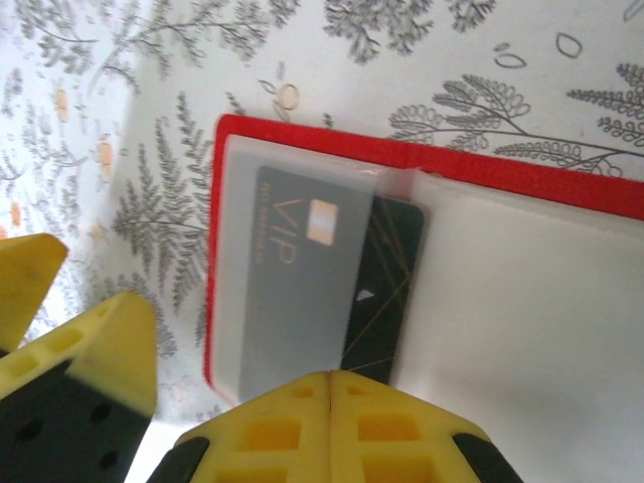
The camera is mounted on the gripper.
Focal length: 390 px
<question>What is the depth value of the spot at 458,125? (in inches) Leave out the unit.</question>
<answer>3.5</answer>
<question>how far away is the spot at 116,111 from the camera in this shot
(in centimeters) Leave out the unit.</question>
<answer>18.3</answer>
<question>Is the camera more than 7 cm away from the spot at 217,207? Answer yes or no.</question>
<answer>Yes</answer>
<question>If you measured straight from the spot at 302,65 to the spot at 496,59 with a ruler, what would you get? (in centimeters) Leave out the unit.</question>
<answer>5.4</answer>
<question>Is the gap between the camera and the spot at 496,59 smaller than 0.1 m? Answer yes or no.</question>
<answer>Yes</answer>
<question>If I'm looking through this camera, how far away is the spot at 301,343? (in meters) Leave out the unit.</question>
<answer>0.123</answer>
